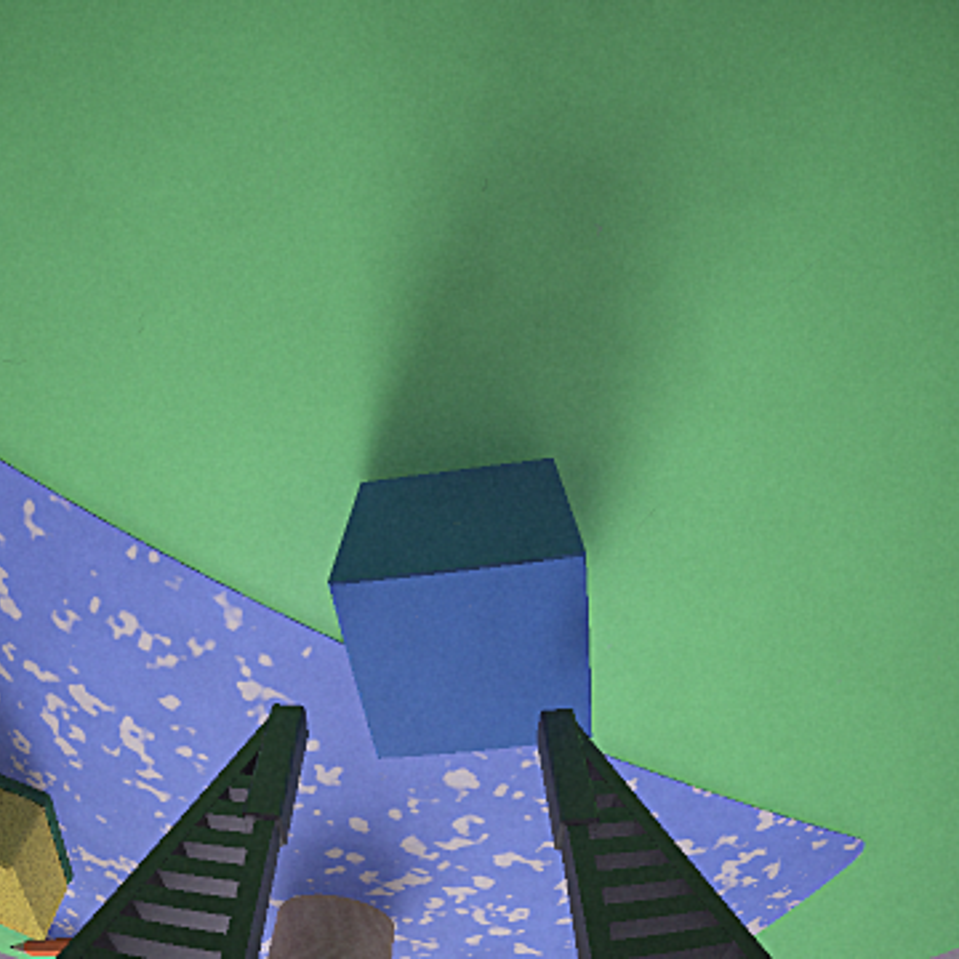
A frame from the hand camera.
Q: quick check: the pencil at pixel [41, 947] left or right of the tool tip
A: left
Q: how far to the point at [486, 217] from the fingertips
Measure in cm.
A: approx. 9.8 cm
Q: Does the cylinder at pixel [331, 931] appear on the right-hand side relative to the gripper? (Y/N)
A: N
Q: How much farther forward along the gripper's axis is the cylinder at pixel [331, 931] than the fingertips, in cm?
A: approx. 3.5 cm
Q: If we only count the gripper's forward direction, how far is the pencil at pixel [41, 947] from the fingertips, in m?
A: approx. 0.050 m
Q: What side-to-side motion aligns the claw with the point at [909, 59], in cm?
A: 11.1 cm right
